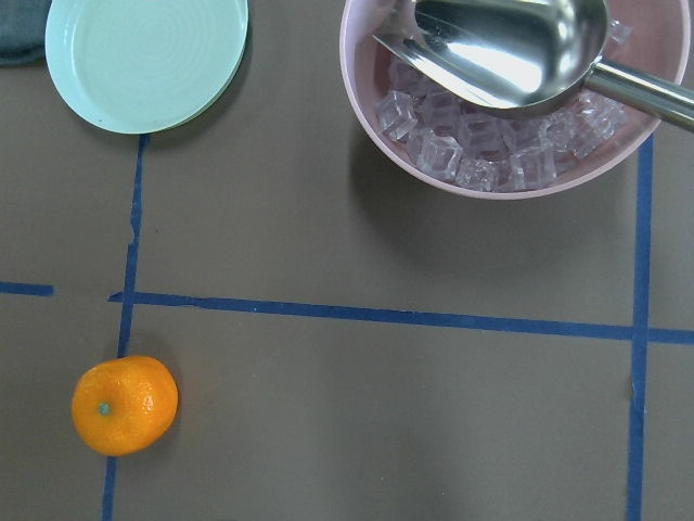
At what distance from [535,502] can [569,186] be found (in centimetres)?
23.2

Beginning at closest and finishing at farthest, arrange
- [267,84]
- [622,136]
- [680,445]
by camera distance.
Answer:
[622,136], [680,445], [267,84]

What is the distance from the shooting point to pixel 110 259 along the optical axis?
43.1cm

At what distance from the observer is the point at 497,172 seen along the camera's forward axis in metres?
0.334

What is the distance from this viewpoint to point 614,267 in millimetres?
366

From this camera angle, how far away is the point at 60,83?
1.424 ft

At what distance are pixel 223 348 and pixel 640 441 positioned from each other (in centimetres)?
31.9

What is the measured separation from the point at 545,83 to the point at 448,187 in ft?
0.273

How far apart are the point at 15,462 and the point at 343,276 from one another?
331 millimetres

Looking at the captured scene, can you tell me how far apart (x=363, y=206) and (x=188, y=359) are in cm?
19.2

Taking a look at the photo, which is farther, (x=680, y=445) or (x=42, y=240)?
(x=42, y=240)

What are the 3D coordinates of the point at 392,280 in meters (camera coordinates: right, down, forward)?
(0.035, 0.017, 0.391)

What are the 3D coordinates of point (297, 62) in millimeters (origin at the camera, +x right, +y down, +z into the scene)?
(-41, -163, 416)

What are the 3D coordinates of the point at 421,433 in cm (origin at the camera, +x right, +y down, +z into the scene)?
(5.6, 13.3, 38.0)

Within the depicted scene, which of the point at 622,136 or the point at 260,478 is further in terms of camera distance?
the point at 260,478

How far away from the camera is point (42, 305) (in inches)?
17.27

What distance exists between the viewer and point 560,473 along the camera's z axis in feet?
1.188

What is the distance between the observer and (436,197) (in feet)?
1.280

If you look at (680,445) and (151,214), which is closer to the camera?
(680,445)

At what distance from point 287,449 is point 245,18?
1.159 ft

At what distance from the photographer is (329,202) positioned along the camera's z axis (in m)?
0.403

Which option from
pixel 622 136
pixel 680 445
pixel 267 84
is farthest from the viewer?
pixel 267 84

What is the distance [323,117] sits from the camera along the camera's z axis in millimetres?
409
